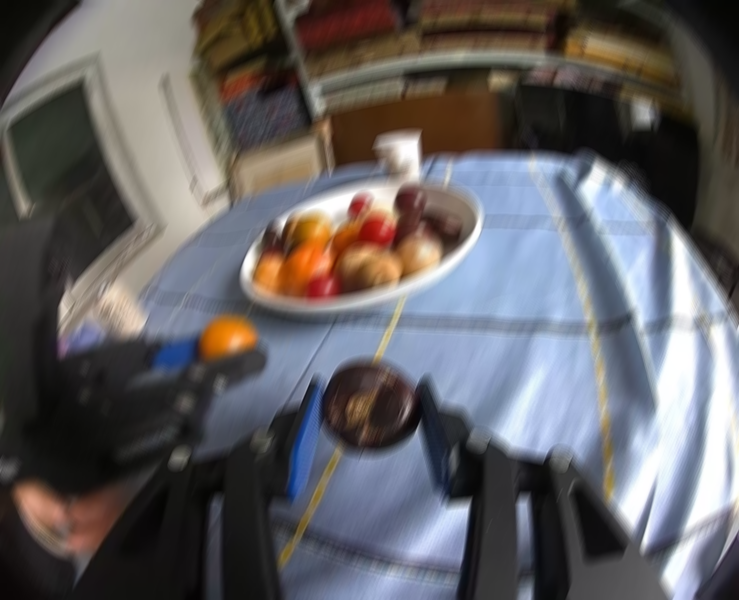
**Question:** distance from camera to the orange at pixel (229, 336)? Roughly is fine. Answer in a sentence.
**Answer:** Seen from the camera, the orange at pixel (229, 336) lies at a depth of 0.15 metres.

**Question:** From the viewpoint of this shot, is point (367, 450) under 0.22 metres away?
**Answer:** yes

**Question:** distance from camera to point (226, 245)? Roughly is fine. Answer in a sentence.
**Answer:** Point (226, 245) has a depth from the camera of 0.45 metres.

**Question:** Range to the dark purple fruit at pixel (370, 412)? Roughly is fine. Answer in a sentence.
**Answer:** Looking through the camera, the dark purple fruit at pixel (370, 412) is about 0.11 metres away.

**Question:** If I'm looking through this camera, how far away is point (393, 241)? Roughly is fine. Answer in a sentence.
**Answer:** The estimated depth of point (393, 241) from the camera is 0.24 metres.

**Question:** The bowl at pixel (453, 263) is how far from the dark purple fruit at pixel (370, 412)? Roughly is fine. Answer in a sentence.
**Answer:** The real-world distance between the dark purple fruit at pixel (370, 412) and the bowl at pixel (453, 263) is approximately 0.14 metres.

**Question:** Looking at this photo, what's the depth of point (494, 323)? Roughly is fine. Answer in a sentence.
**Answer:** In this image, the depth of point (494, 323) is roughly 0.20 metres.

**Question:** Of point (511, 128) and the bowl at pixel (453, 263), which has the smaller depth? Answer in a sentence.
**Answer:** The nearer to the camera, of point (511, 128) and the bowl at pixel (453, 263), is the bowl at pixel (453, 263).

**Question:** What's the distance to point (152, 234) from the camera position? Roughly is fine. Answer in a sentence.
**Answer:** In this image, the depth of point (152, 234) is roughly 1.09 metres.

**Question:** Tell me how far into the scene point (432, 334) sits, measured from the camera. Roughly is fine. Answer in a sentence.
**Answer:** The range from the camera to point (432, 334) is 0.21 metres.

